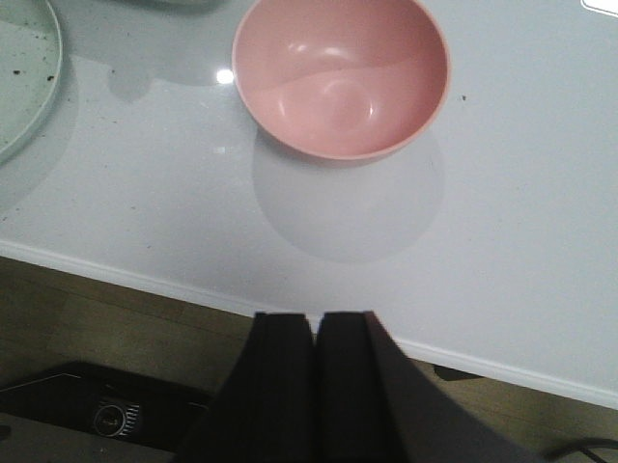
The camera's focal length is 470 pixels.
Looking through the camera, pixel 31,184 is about 31.9 cm away.
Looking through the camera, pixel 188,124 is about 34.0 cm away.
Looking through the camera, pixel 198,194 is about 32.5 cm away.
